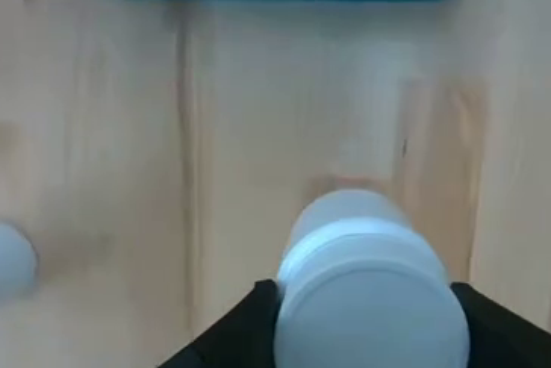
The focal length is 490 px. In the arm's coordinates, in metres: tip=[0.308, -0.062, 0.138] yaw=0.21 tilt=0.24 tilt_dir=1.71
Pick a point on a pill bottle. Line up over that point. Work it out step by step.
Pill bottle: pixel (370, 327)
Going straight down, the gripper lands at: (364, 305)
Offset right in the picture ≈ -0.001 m
Offset up in the picture ≈ 0.002 m
Picture right, in the arm's axes = (cos(yaw), sin(yaw)) = (cos(0.21), sin(0.21)) = (0.978, 0.208)
Picture up, in the arm's axes = (-sin(yaw), cos(yaw)) = (-0.208, 0.978)
Move = offset right · picture right + offset up · picture up = -0.001 · (0.978, 0.208) + 0.002 · (-0.208, 0.978) = (-0.001, 0.002) m
New position = tip + move = (0.308, -0.062) + (-0.001, 0.002) = (0.307, -0.060) m
Distance to move = √((-0.001)² + 0.002²) = 0.002 m
Lined up to begin with (within 0.02 m)? 0.002 < 0.02, so yes
